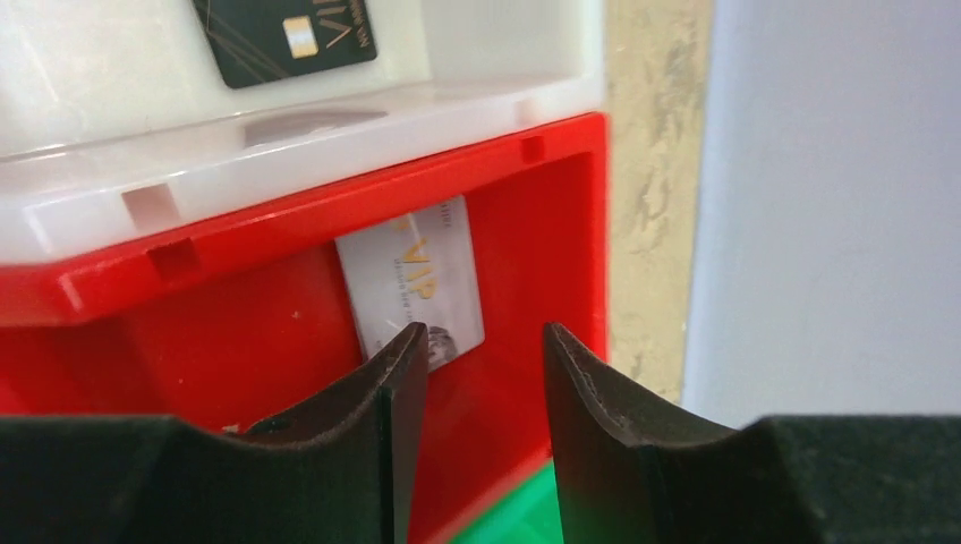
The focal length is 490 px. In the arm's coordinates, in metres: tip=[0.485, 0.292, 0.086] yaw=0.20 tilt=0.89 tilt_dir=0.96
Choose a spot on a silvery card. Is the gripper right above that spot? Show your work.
Silvery card: at (408, 255)
Where the gripper would land: (380, 280)
Offset right in the picture ≈ 0.013 m
Offset up in the picture ≈ 0.008 m
Picture right, in the arm's axes = (cos(yaw), sin(yaw)) = (cos(0.20), sin(0.20)) = (0.980, 0.199)
Picture up, in the arm's axes = (-sin(yaw), cos(yaw)) = (-0.199, 0.980)
Move = offset right × picture right + offset up × picture up = 0.013 × (0.980, 0.199) + 0.008 × (-0.199, 0.980) = (0.011, 0.010) m
New position = tip + move = (0.485, 0.292) + (0.011, 0.010) = (0.496, 0.302) m
Length of the move = √(0.011² + 0.010²) = 0.015 m
Lined up (within 0.02 m)? 0.015 < 0.02, so yes
